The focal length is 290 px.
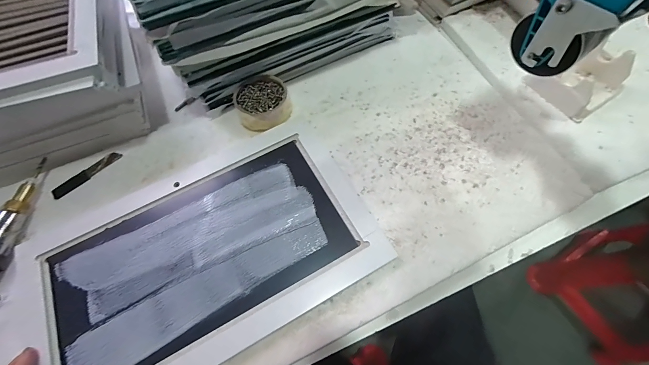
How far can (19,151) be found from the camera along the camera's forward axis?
1.383 feet

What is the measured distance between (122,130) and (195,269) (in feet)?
0.895

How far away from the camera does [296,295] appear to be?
0.348 meters

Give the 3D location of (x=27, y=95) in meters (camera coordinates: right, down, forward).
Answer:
(-0.347, -0.102, 0.342)

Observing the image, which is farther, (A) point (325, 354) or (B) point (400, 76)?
(B) point (400, 76)

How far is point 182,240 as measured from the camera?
385 mm

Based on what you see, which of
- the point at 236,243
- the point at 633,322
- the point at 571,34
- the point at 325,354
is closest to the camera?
the point at 571,34

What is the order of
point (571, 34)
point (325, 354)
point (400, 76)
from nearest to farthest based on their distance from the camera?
1. point (571, 34)
2. point (325, 354)
3. point (400, 76)

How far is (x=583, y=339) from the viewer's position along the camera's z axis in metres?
1.027

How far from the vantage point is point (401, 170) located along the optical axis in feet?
1.406

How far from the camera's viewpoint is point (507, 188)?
41.1 centimetres

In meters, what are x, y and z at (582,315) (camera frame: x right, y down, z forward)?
(0.946, 0.488, 1.077)

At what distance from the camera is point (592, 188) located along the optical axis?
414 mm

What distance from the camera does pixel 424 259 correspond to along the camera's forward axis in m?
0.372

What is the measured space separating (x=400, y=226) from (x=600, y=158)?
314 millimetres

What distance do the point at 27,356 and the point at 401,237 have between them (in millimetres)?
450

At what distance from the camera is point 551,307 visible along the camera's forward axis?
1.118 meters

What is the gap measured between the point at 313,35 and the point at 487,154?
0.324 meters

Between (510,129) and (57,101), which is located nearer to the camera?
(57,101)

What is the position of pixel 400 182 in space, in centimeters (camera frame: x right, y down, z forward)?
(10.9, 0.0, 42.1)

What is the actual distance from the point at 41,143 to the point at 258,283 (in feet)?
1.252

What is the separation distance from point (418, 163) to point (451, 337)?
1.193 ft

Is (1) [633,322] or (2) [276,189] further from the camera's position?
(1) [633,322]
